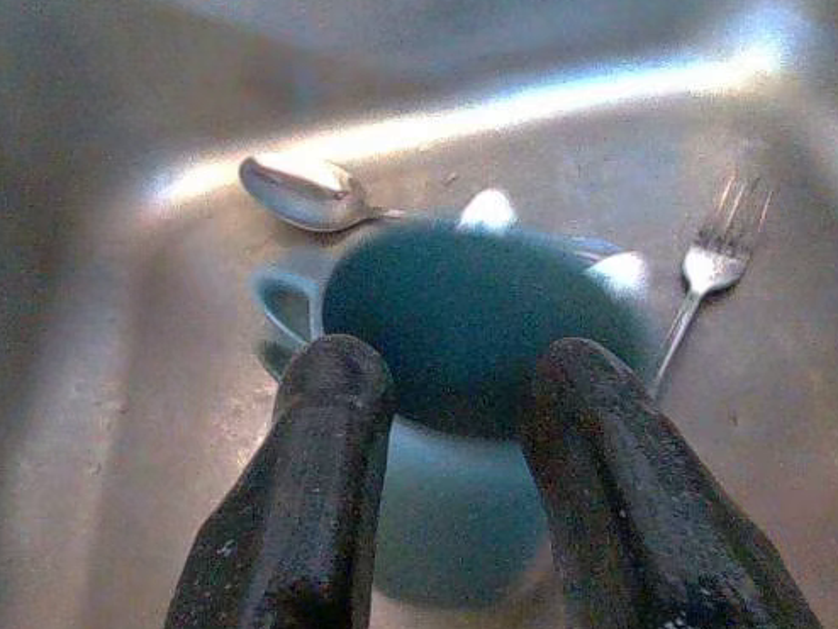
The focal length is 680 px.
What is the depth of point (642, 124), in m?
0.310
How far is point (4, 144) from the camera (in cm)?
26.7
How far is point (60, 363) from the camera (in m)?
0.280
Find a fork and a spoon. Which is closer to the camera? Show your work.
Fork: at (718, 255), depth ≈ 27.2 cm
Spoon: at (316, 195), depth ≈ 33.2 cm
Depths: 27.2 < 33.2
Closer: fork
